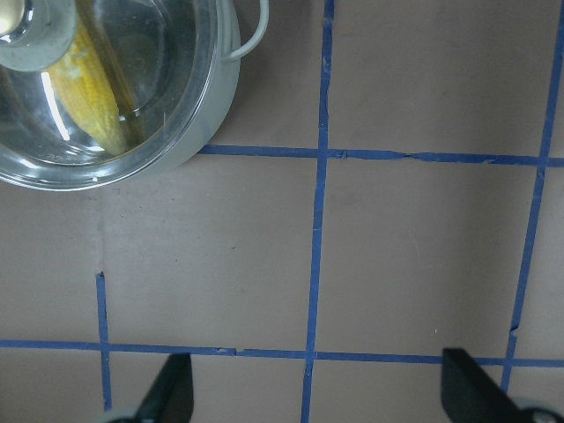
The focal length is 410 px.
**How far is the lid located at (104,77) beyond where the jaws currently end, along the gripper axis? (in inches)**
7.9 in.

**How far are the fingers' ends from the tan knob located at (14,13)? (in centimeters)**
24.7 cm.

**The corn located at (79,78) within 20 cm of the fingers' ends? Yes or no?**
No.

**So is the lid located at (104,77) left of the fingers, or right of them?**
Left.

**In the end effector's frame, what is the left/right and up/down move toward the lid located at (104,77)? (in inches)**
6.4 in left, 5.9 in up.

